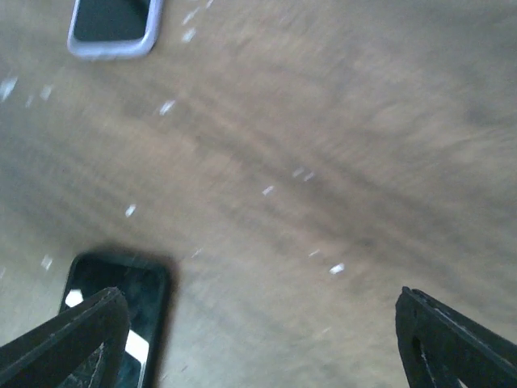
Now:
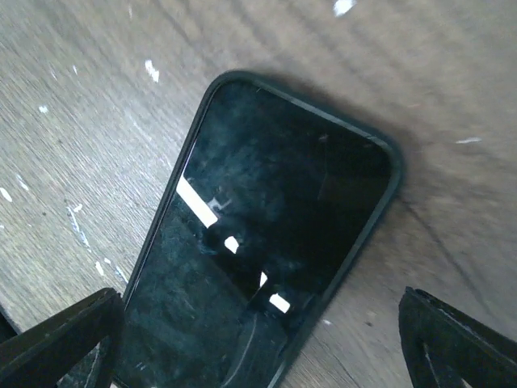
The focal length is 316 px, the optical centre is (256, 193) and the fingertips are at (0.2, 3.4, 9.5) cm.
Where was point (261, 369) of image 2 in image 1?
out of view
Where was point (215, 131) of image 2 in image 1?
[77, 285]
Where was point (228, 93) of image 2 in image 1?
[81, 265]
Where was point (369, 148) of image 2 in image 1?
[148, 271]
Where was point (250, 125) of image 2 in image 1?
[92, 275]
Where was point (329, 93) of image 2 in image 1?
[131, 250]
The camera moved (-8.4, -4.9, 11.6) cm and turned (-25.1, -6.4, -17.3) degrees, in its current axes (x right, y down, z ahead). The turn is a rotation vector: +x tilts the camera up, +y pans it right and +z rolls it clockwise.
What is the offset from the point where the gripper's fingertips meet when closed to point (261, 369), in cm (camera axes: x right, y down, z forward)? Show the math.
Same point in image 1: out of view, so can't triangulate
Depth by eye ≈ 13.1 cm
Right of the camera = (x − centre x) × depth / focal length = (261 − 256) × 13.1 / 316 = 0.2 cm
Down from the camera = (y − centre y) × depth / focal length = (369 − 193) × 13.1 / 316 = 7.3 cm
Offset = (right, down, depth) − fingertips = (0.2, 7.3, 13.1) − (0.2, 3.4, 9.5) = (0.0, 3.9, 3.6) cm
Is that point where the fingertips would close? no
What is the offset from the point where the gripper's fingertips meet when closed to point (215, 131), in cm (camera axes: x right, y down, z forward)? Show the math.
Same point in image 1: (77, 285)
Lens distortion: small
With the camera's turn undone = (77, 285) rotated by (25.1, 6.4, 17.3) degrees = (122, 95)
Disparity in x = 122 − 215 = -93 px
Pixels from centre = 122 − 256 = -134 px
Depth = (focal length × move right − pixels from centre × move ahead) / disparity = (316 × (-8.4) − (-134) × 11.6) / (-93) = (-2654.4 − (-1554.4)) / (-93) = -1100 / (-93) = 11.8 cm
Right of the camera = (x − centre x) × depth / focal length = (215 − 256) × 11.8 / 316 = -1.5 cm
Down from the camera = (y − centre y) × depth / focal length = (131 − 193) × 11.8 / 316 = -2.3 cm
Offset = (right, down, depth) − fingertips = (-1.5, -2.3, 11.8) − (0.2, 3.4, 9.5) = (-1.7, -5.7, 2.3) cm
Is that point where the fingertips would close? no
